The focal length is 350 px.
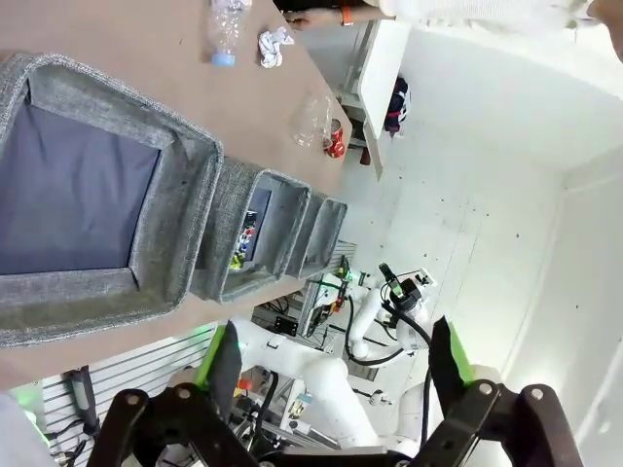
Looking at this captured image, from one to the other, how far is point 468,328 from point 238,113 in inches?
146.21

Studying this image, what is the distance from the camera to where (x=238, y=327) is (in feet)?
3.44

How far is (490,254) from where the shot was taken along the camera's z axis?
11.639ft

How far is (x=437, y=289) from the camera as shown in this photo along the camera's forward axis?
12.161ft

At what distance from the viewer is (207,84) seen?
1.471 ft

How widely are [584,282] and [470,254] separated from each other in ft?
4.63

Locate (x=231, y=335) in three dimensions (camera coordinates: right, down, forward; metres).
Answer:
(-0.033, 0.037, 0.132)

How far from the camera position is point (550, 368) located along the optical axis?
2405 millimetres

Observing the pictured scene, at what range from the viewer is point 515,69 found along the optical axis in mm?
1952

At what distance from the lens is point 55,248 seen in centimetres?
29.5

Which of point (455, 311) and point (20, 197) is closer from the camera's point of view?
point (20, 197)

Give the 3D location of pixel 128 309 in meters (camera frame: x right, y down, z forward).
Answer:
(-0.216, 0.081, 0.364)

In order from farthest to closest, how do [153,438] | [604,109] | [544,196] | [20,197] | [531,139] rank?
[544,196], [531,139], [604,109], [20,197], [153,438]

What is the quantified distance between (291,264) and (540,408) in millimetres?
779

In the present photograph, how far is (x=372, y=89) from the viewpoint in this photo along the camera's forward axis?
135.6cm

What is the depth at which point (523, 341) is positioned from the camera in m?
3.21

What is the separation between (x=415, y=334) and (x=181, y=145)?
3.126 feet

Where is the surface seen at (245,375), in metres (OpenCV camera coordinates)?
(-0.241, 0.466, 1.138)

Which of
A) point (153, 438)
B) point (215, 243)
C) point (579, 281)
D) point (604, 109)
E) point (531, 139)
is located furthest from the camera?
point (531, 139)

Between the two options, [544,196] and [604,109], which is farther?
[544,196]

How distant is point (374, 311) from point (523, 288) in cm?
230.6

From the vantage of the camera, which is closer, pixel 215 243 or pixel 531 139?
pixel 215 243

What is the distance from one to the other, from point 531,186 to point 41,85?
417.5 centimetres
